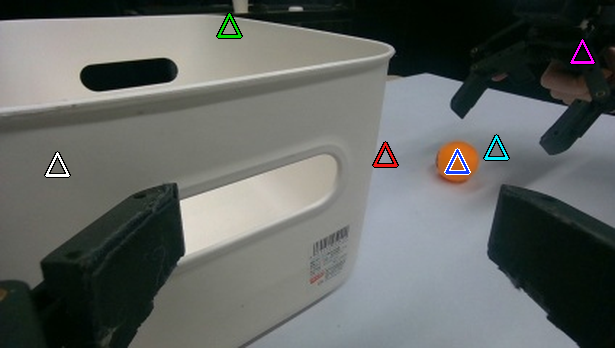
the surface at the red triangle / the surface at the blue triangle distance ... 9 cm
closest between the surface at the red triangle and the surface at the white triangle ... the surface at the white triangle
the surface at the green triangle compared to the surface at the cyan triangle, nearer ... the surface at the green triangle
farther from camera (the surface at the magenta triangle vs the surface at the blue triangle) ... the surface at the blue triangle
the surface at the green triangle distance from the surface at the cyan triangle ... 35 cm
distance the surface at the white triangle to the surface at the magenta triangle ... 34 cm
